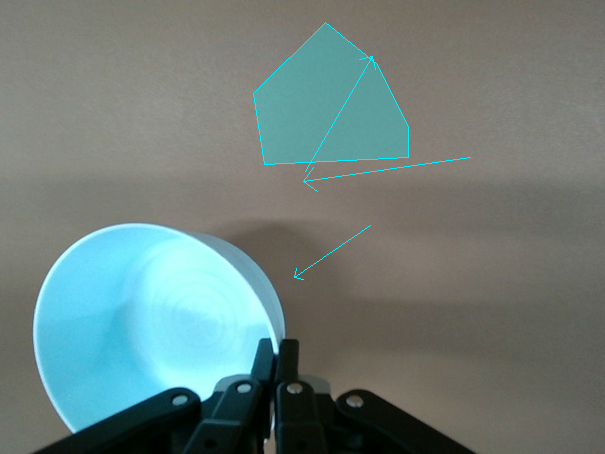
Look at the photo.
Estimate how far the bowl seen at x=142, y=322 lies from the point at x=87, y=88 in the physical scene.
14.8 centimetres.

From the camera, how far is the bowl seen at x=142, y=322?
20.1 centimetres.

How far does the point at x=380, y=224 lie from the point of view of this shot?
21.9 centimetres.

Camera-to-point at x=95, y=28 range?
21.8 centimetres.

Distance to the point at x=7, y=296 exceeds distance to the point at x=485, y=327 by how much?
3.7 centimetres.

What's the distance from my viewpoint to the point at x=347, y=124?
21.1 centimetres.

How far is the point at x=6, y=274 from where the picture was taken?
25.7 centimetres.

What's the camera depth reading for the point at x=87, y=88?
22.5 centimetres.

